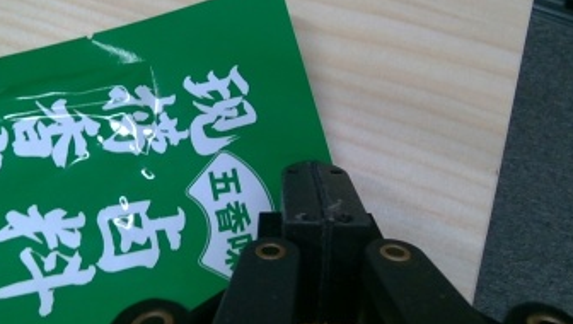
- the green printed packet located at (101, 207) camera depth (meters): 0.12
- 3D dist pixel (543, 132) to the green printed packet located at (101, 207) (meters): 0.98
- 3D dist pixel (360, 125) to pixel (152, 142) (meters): 0.07
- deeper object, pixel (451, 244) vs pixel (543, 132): pixel (543, 132)
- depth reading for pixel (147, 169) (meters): 0.12
